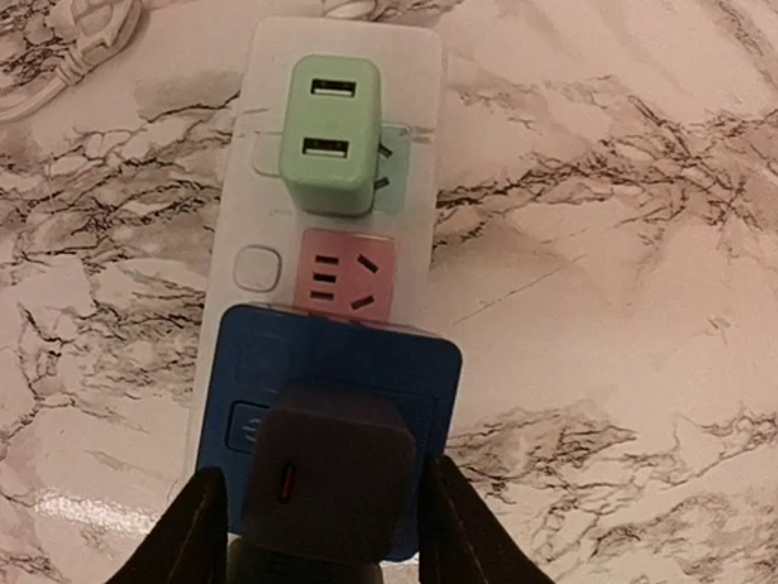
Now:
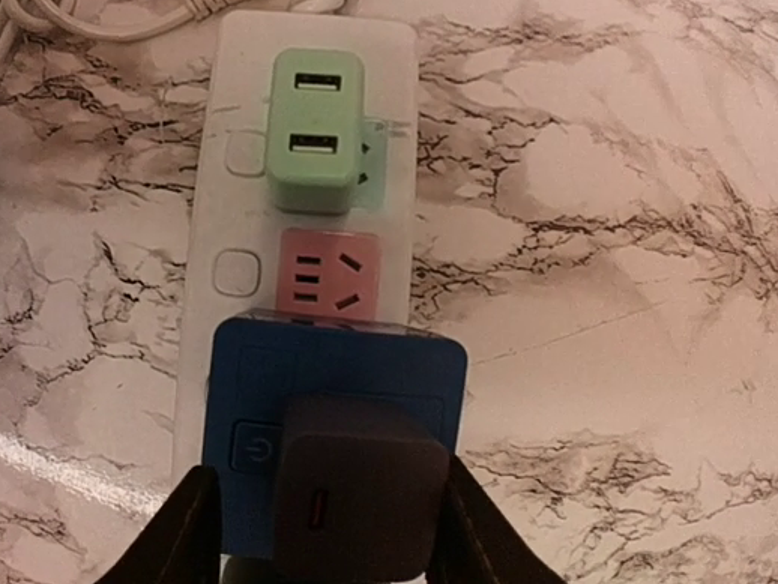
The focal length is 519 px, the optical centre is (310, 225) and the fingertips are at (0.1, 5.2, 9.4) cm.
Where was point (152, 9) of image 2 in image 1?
[29, 94]
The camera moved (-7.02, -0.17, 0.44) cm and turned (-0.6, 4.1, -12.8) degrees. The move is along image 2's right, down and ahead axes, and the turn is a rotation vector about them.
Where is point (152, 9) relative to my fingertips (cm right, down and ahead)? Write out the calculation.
In image 1: (29, 94)
Lens distortion: too large to triangulate
Depth by eye ≈ 22.4 cm
Right of the camera ≈ -7.5 cm
Down from the camera ≈ -10.2 cm
From the fingertips = (right, down, depth) − fingertips = (-7.5, -10.2, 22.4) − (0.1, 5.2, 9.4) = (-7.6, -15.4, 13.0) cm
Is that point where the fingertips would close? no
